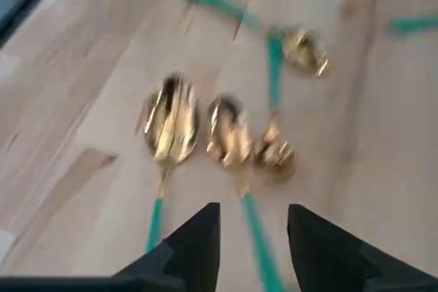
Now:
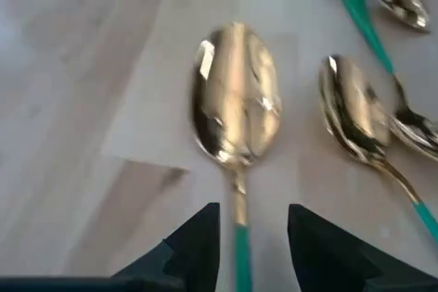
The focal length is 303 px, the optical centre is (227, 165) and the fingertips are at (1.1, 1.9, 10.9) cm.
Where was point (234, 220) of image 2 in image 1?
[156, 201]
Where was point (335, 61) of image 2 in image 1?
[221, 102]
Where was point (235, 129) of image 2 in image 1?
[169, 139]
